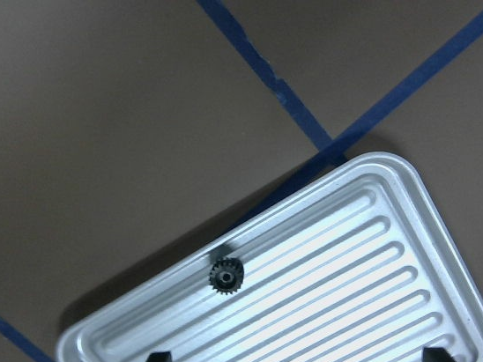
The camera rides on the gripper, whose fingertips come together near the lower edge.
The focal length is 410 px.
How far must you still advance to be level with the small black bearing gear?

Still 3.7 in.

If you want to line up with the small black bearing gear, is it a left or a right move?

Hmm, left.

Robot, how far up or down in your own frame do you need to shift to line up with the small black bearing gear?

A correction of 0.3 in up.

